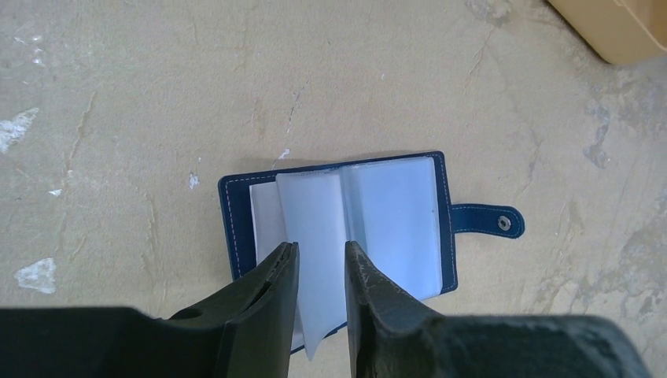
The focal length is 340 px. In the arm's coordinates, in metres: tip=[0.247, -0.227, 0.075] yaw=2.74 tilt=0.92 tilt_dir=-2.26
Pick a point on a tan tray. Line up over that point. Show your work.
Tan tray: at (621, 25)
Where the gripper would land: (289, 236)
Offset right in the image ≈ 0.253 m
Offset up in the image ≈ 0.161 m
Image right, in the arm's axes = (cos(yaw), sin(yaw)) = (cos(2.74), sin(2.74)) = (-0.920, 0.391)
Image up, in the arm's axes = (-sin(yaw), cos(yaw)) = (-0.391, -0.920)
Move = offset right × image right + offset up × image up = 0.253 × (-0.920, 0.391) + 0.161 × (-0.391, -0.920) = (-0.296, -0.049) m
Target = tip + move = (0.247, -0.227) + (-0.296, -0.049) = (-0.049, -0.276) m
Distance to move = √((-0.296)² + (-0.049)²) = 0.300 m
Lined up already (within 0.02 m)? 0.300 ≥ 0.02, so no
